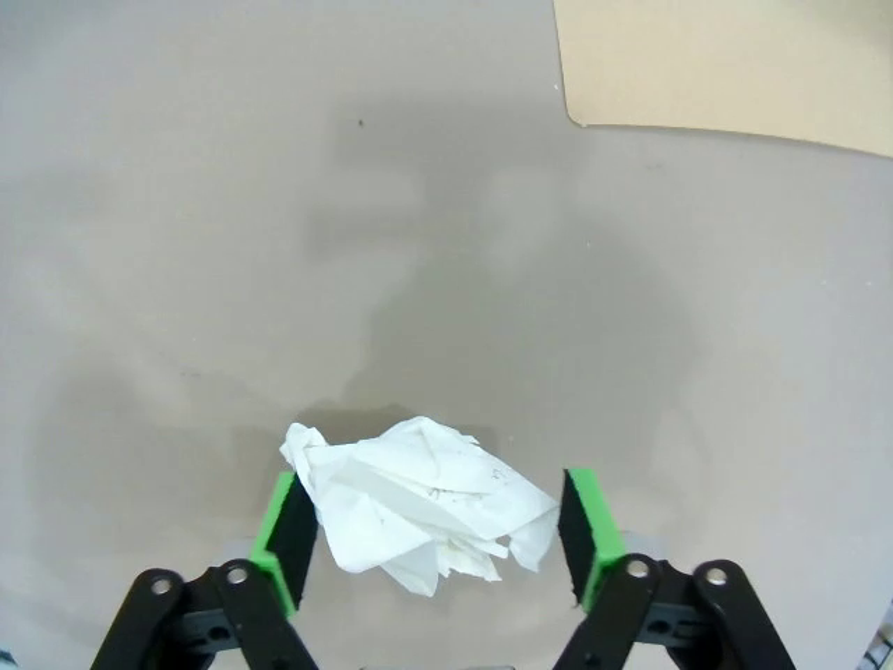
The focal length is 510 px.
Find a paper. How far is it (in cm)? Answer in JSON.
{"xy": [413, 501], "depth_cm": 12.1}
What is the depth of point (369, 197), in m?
0.15
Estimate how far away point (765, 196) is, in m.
0.15
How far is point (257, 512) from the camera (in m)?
0.17
